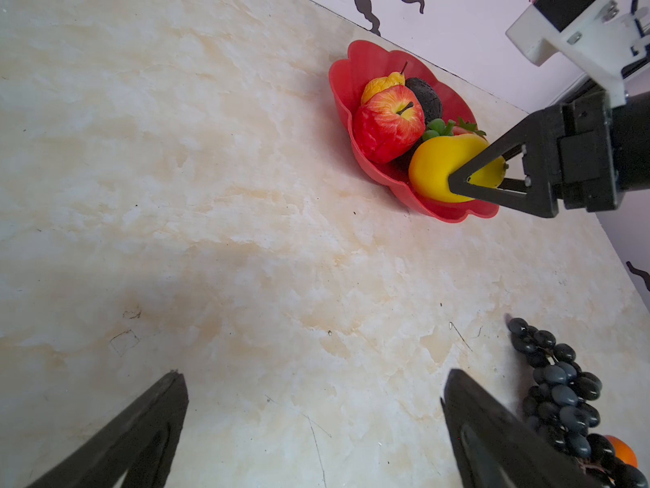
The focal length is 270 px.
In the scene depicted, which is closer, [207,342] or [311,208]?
[207,342]

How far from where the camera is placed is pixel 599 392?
10.73 inches

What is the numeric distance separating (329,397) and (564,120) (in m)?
0.235

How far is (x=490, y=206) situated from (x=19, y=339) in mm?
415

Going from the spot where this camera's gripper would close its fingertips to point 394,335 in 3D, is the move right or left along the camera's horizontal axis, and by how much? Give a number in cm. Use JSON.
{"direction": "right", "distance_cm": 6.8}

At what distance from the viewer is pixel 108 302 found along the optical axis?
0.165m

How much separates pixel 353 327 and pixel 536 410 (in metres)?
0.207

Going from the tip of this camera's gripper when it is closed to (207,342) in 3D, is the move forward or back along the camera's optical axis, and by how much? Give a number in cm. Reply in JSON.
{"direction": "forward", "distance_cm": 8.7}

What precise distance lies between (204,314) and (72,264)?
8.5cm

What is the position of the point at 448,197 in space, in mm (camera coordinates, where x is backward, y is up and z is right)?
(-264, 42, 116)

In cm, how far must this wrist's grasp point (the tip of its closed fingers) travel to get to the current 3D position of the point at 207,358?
11.3

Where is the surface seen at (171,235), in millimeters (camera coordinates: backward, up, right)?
(-197, 6, -114)

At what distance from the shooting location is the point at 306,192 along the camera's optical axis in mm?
271

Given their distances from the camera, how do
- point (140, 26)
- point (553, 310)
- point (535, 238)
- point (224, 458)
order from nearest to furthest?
1. point (224, 458)
2. point (140, 26)
3. point (553, 310)
4. point (535, 238)

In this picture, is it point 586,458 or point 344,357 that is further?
point 586,458

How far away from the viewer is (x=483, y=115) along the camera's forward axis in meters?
0.550

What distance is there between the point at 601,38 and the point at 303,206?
0.224 m

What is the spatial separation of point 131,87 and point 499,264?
45.3cm

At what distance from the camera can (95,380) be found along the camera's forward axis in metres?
0.151

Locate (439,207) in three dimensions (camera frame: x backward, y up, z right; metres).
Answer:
(-0.303, 0.038, 0.124)

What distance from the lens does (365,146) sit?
0.991 feet

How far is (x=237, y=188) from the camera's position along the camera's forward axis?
23.6 cm

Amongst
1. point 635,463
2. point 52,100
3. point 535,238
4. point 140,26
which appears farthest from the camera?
point 535,238

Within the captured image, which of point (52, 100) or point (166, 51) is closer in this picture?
point (52, 100)

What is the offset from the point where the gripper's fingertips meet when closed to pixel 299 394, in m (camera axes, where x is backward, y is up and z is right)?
(-0.103, -0.054, -0.014)

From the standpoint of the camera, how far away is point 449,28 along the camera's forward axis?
0.536 meters

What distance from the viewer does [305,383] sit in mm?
204
